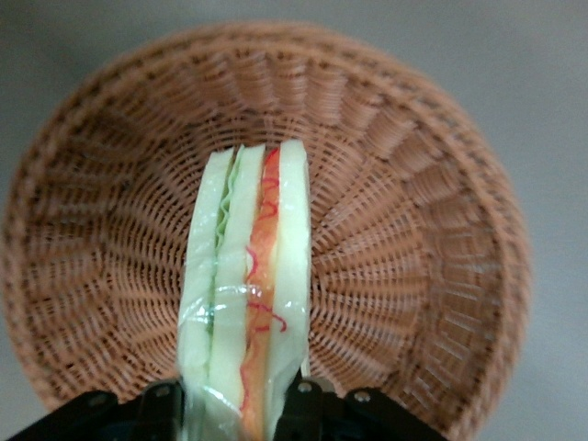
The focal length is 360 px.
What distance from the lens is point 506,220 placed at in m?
0.18

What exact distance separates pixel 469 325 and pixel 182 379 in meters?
0.17

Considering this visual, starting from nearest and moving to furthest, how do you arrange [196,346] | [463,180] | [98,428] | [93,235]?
[98,428] < [196,346] < [463,180] < [93,235]

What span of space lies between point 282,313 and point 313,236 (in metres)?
0.11

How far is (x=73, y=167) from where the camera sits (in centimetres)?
19.8

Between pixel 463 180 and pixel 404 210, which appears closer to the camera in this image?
pixel 463 180

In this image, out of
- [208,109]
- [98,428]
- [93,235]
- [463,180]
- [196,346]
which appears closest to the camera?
[98,428]

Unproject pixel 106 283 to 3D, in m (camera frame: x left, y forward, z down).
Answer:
(0.130, 0.242, 0.040)

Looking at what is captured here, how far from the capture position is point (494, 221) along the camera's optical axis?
184 mm

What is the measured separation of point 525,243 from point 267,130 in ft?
0.51

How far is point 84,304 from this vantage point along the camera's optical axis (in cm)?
23.4

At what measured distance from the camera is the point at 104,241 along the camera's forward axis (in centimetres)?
23.5

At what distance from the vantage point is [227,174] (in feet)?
0.50

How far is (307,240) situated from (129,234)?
14.9cm

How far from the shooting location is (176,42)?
0.569 feet

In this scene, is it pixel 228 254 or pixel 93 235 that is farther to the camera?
pixel 93 235

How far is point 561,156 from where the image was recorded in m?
0.23

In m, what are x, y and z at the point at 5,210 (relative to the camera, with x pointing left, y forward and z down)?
(0.157, 0.192, -0.008)

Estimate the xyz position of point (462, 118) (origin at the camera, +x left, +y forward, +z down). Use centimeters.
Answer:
(-8.1, 17.4, -5.2)

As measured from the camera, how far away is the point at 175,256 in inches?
9.45

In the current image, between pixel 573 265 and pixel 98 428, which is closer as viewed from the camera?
pixel 98 428

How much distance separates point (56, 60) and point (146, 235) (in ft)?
0.41

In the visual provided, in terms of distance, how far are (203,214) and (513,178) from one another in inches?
7.84
